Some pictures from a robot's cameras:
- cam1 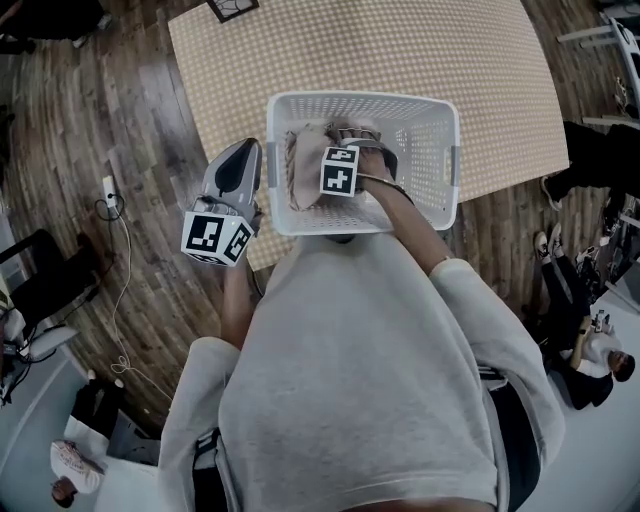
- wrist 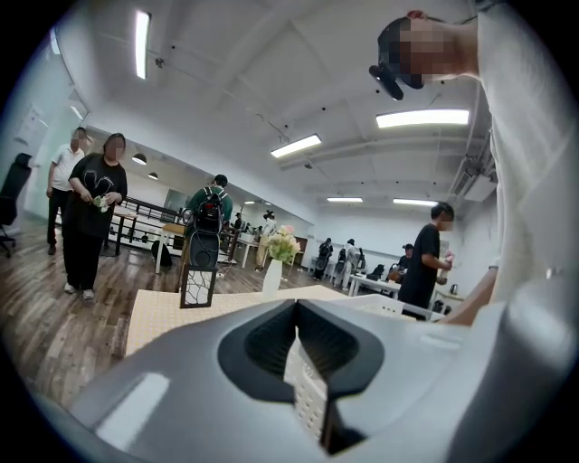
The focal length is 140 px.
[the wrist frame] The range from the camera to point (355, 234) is 16 feet.
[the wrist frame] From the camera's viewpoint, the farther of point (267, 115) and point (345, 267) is point (345, 267).
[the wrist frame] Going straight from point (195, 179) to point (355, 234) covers 19 feet.
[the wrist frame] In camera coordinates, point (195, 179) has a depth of 12 feet.
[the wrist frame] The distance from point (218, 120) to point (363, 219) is 18 feet.
